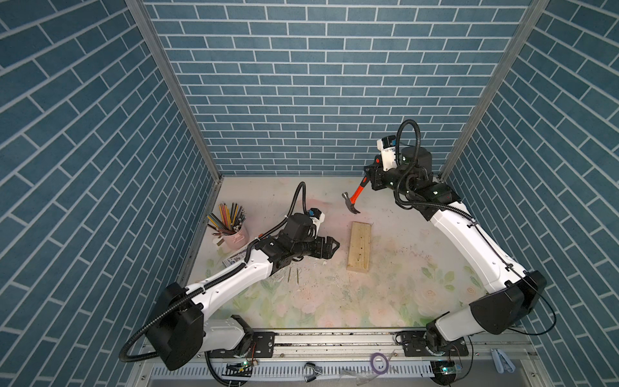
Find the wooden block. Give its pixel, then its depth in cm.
(358, 260), 89.8 cm
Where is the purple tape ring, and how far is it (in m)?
(374, 355), 0.741 m
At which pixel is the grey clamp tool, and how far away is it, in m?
(502, 363), 0.711 m
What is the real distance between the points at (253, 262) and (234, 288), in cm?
6.8
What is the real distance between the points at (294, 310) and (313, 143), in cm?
71.3
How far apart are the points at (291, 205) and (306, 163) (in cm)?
61.5
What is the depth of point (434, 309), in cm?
83.4
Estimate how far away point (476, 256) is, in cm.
46.1
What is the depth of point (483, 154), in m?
0.977
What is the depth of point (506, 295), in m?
0.402
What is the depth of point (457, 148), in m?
1.118
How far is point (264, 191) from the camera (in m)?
1.166
